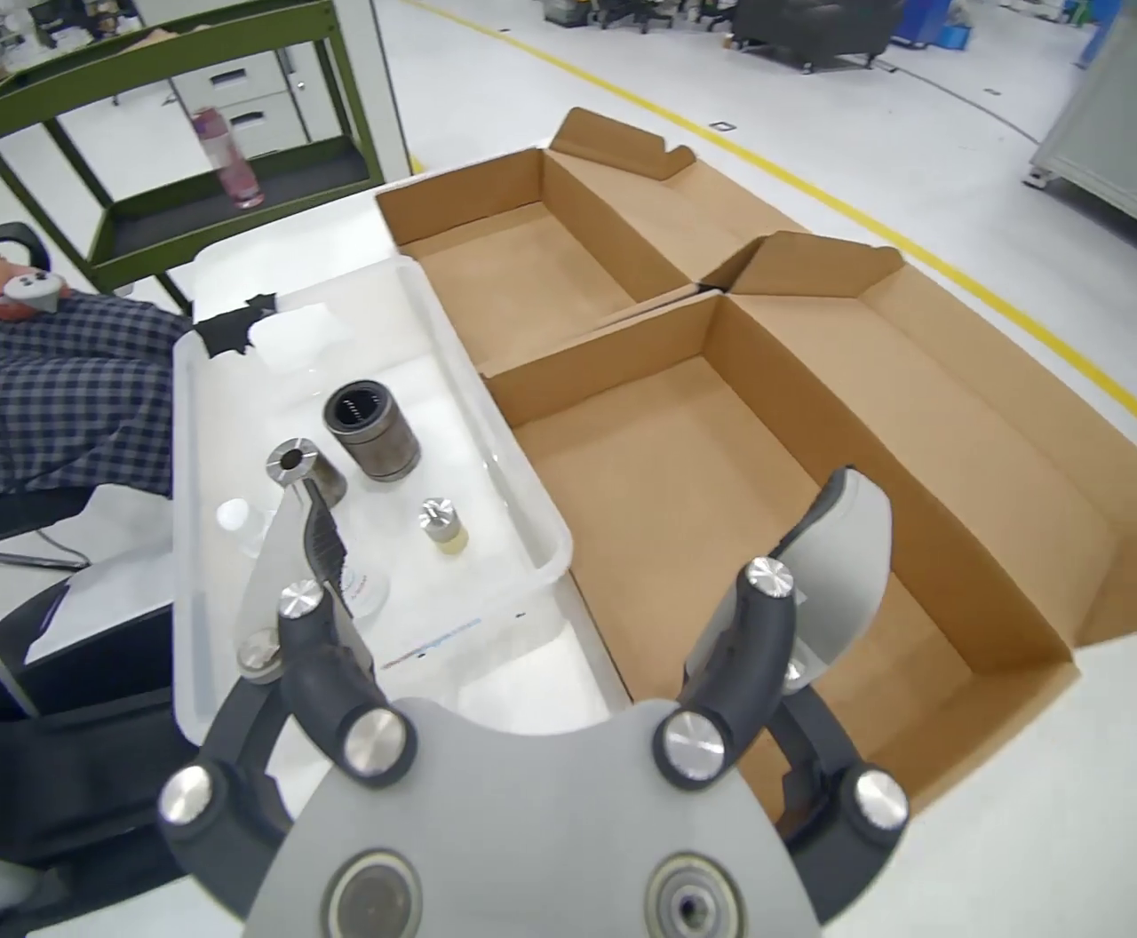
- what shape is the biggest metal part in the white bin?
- A hollow cylinder
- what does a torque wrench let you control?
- How tightly a fastener is turned
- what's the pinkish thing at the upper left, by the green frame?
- It's a pink, see-through bottle.
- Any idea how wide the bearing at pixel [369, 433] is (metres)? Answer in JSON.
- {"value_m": 0.049}
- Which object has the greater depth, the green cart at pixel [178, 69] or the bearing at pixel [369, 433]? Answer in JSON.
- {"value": "green cart"}
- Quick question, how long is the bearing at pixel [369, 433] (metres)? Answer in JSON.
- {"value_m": 0.084}
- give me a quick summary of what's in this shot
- A two-jaw gripper hangs over a white plastic bin holding a few metal parts, next to open cardboard boxes in a workshop-like space.
